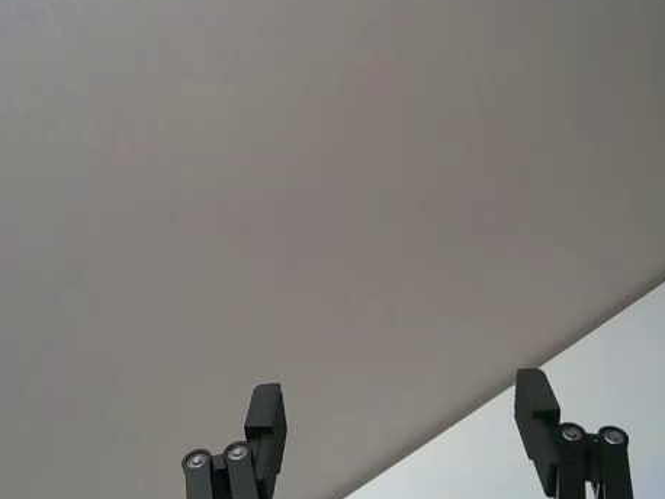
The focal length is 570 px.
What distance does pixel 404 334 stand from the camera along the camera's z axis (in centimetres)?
46.1

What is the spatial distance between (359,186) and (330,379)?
0.148 m

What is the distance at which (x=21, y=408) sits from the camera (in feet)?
1.194

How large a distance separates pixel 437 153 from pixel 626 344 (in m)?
0.223

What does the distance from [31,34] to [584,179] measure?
44.8cm

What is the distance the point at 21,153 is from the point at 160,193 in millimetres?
80

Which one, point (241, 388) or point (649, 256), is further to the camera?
point (649, 256)

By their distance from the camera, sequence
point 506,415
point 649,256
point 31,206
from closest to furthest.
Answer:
point 31,206 → point 506,415 → point 649,256

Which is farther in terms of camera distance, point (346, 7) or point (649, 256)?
point (649, 256)

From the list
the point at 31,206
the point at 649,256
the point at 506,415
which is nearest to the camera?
the point at 31,206

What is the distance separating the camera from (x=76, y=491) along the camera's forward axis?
1.267ft

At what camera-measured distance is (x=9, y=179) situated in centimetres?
33.6

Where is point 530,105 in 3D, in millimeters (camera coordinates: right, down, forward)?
(169, -123, 471)

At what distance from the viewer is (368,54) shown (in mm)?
406

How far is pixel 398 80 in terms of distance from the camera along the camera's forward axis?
419 millimetres

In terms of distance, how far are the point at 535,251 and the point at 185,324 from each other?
0.304m

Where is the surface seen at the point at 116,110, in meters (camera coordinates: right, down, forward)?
(-0.131, -0.085, 0.350)

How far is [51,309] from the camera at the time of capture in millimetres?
359

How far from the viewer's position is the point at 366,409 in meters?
0.461

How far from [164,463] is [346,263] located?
0.186 metres

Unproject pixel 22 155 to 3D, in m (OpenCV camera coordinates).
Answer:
(-0.179, -0.054, 0.336)

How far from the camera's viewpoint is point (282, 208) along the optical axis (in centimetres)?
40.3

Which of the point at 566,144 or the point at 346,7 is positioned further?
the point at 566,144
